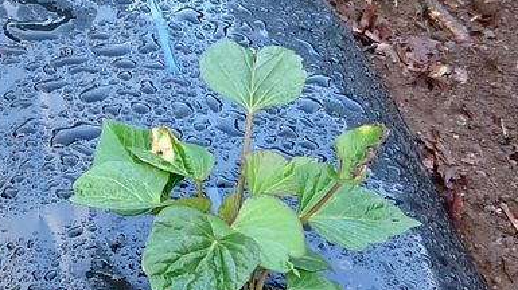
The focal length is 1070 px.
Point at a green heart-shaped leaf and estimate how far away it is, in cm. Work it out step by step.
Location: (195, 258)
Edges: (150, 239), (246, 279)
Apparent size = √((246 - 150)² + (279 - 239)²) = 104 px
Actual size ≈ 6.4 cm
Distance = focal length · actual size / apparent size = 1070 · 6.4 / 104 = 65.8 cm
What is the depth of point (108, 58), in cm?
92.5
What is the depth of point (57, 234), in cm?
79.4
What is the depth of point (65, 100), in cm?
89.8
